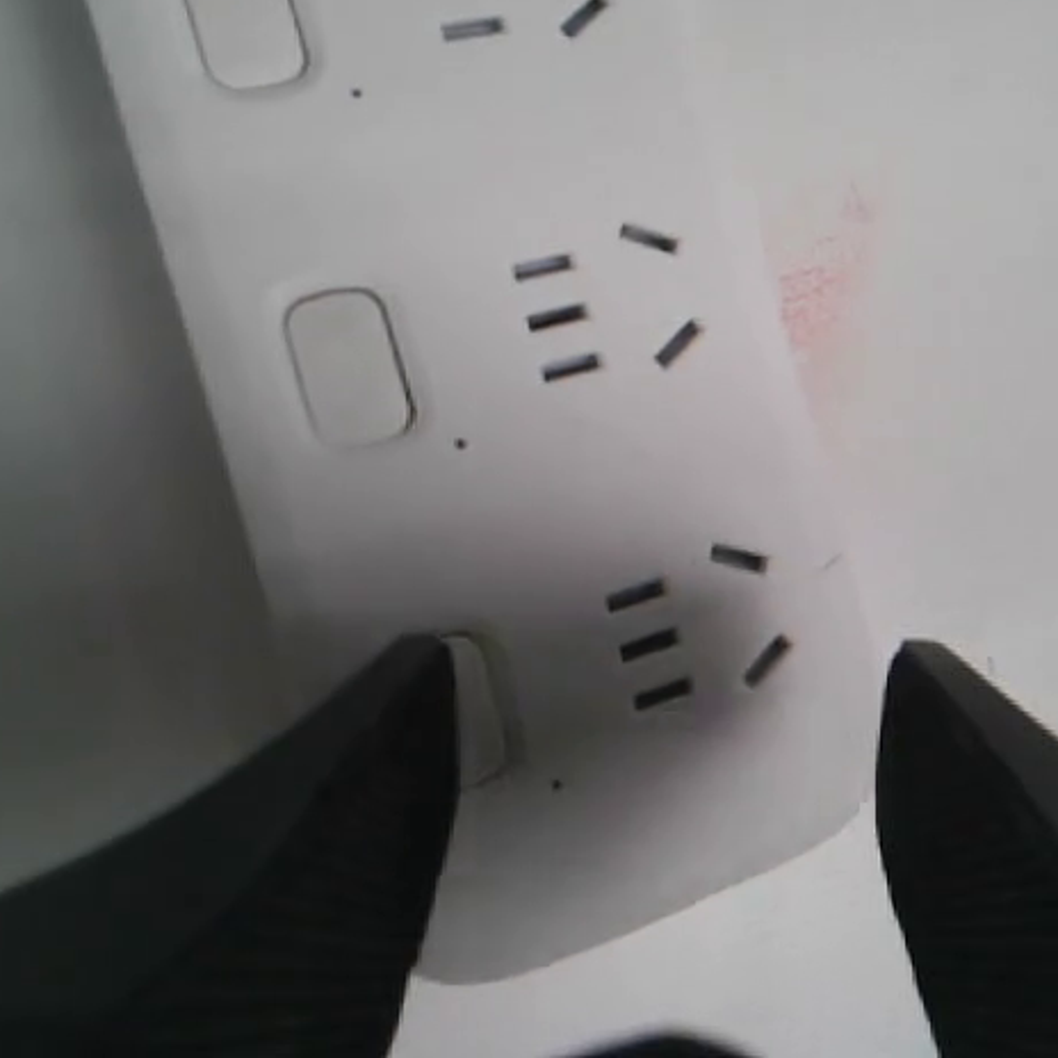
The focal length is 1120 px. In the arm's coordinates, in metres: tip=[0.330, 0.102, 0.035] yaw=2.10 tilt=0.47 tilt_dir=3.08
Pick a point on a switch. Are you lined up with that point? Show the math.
Switch: at (240, 7)
Going straight down, the gripper lands at: (623, 742)
Offset right in the picture ≈ -0.047 m
Offset up in the picture ≈ 0.083 m
Picture right, in the arm's axes = (cos(yaw), sin(yaw)) = (cos(2.10), sin(2.10)) = (-0.505, 0.863)
Picture up, in the arm's axes = (-sin(yaw), cos(yaw)) = (-0.863, -0.505)
Move = offset right × picture right + offset up × picture up = -0.047 × (-0.505, 0.863) + 0.083 × (-0.863, -0.505) = (-0.048, -0.082) m
Goal = tip + move = (0.330, 0.102) + (-0.048, -0.082) = (0.282, 0.020) m
Distance to move = √((-0.048)² + (-0.082)²) = 0.095 m
Lined up (within 0.02 m)? 0.095 ≥ 0.02, so no
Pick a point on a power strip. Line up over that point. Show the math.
Power strip: at (464, 249)
Going straight down, the gripper lands at: (623, 742)
Offset right in the picture ≈ -0.022 m
Offset up in the picture ≈ 0.058 m
Picture right, in the arm's axes = (cos(yaw), sin(yaw)) = (cos(2.10), sin(2.10)) = (-0.505, 0.863)
Picture up, in the arm's axes = (-sin(yaw), cos(yaw)) = (-0.863, -0.505)
Move = offset right × picture right + offset up × picture up = -0.022 × (-0.505, 0.863) + 0.058 × (-0.863, -0.505) = (-0.039, -0.048) m
Goal = tip + move = (0.330, 0.102) + (-0.039, -0.048) = (0.291, 0.054) m
Distance to move = √((-0.039)² + (-0.048)²) = 0.062 m
Lined up to begin with (within 0.02 m)? 0.062 ≥ 0.02, so no
